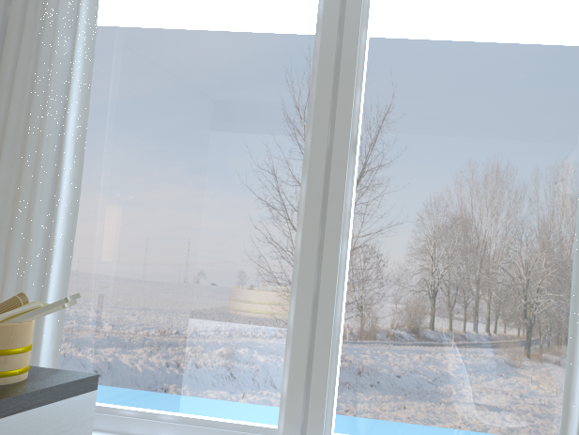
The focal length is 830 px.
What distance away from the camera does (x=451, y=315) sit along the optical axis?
310 cm

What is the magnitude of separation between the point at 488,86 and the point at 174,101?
1.27 metres

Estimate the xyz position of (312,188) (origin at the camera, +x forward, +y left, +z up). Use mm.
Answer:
(3229, -92, 113)

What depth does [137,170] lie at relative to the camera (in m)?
3.45

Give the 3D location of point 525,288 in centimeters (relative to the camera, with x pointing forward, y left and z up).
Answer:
(304, -88, -27)

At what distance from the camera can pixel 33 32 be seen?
342cm

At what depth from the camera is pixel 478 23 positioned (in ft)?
10.3

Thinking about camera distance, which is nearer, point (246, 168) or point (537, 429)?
point (537, 429)

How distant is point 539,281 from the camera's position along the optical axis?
3.03 m

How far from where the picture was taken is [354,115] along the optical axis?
3.23 metres

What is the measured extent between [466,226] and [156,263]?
1246 millimetres

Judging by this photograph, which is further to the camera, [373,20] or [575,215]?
[373,20]

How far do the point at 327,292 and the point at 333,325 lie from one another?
0.42ft

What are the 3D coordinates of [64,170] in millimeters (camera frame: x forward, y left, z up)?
(3341, 883, 187)

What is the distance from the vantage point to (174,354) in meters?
3.36

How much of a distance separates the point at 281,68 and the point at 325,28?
0.78ft

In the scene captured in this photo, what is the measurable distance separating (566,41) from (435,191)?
0.75m

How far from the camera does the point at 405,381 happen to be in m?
3.13

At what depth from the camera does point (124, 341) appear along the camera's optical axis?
3.41m

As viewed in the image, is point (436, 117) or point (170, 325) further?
point (170, 325)

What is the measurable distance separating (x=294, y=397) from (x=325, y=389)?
125 mm
